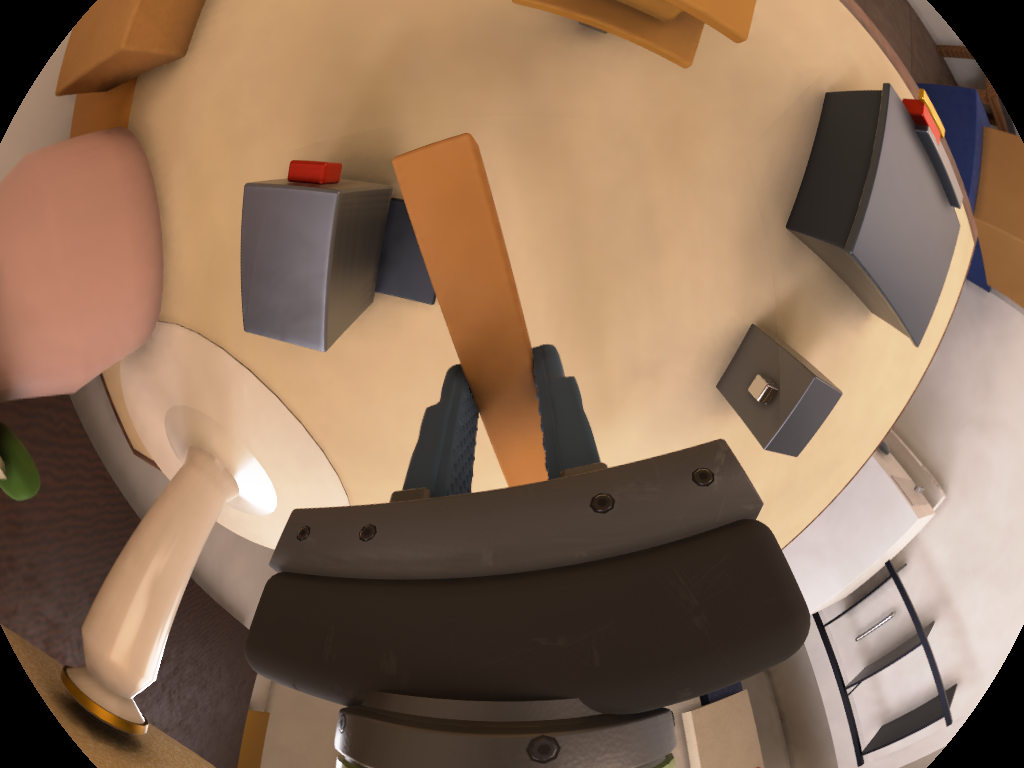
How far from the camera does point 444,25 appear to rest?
0.13 m

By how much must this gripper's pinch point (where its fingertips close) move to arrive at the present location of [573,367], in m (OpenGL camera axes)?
(0.052, 0.008, -0.113)

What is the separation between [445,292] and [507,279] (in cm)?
2.3

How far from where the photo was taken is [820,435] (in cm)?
32.8

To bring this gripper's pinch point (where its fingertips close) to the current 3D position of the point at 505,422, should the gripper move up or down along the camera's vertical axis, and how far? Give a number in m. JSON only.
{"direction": "down", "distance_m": 0.022}

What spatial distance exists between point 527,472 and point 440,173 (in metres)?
0.14

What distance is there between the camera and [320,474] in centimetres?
33.6

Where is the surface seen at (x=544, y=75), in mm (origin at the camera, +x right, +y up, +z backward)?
(20, 193, -151)

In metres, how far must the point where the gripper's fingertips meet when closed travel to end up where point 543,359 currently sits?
0.03

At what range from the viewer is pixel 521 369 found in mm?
135

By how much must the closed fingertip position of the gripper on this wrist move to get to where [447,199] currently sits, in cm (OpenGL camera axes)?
(-1.8, 5.5, 5.5)

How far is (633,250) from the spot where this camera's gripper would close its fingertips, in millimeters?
140

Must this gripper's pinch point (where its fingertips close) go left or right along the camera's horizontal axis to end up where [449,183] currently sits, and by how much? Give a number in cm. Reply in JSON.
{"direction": "left", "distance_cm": 1.7}

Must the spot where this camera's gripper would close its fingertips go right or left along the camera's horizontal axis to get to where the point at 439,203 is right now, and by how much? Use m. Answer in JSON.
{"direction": "left", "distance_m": 0.021}

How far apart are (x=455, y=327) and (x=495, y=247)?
33 millimetres

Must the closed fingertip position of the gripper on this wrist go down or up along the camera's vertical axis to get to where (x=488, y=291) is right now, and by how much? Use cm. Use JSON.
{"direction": "up", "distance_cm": 2.8}

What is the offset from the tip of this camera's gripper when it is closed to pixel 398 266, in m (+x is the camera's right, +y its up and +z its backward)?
(-0.076, 0.076, -0.064)

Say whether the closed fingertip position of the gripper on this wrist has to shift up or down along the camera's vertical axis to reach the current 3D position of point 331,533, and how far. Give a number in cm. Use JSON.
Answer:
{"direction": "down", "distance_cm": 4.0}

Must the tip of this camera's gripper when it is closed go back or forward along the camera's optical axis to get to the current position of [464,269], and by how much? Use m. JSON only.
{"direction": "back", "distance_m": 0.042}

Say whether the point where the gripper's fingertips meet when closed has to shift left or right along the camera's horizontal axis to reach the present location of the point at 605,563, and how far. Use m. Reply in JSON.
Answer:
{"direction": "right", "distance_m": 0.019}
